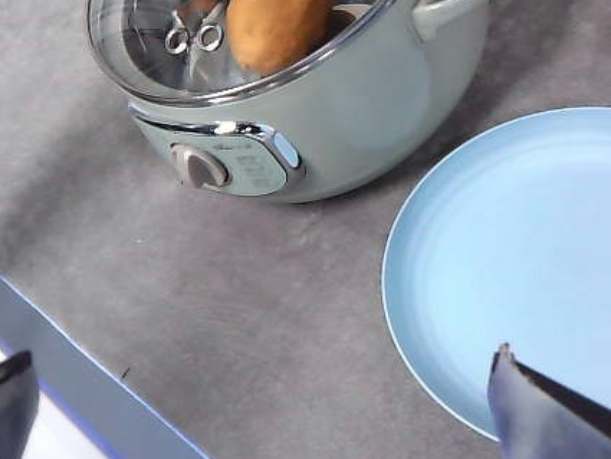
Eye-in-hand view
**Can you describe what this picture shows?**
A pale green cooking pot with a dial on its front and a brownish-orange object and metal rings inside sits near a round light blue plate, with gripper fingers at the lower edges.

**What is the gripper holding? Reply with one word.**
Nothing

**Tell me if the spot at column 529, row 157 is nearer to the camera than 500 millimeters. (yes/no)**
Yes.

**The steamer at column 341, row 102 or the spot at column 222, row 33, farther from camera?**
spot at column 222, row 33

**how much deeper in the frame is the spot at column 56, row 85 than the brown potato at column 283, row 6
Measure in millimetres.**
224

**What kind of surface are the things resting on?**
A mottled grey tabletop

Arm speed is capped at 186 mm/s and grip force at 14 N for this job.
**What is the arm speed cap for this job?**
The arm speed is capped at 186 mm/s.

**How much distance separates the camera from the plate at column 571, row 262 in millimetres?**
375

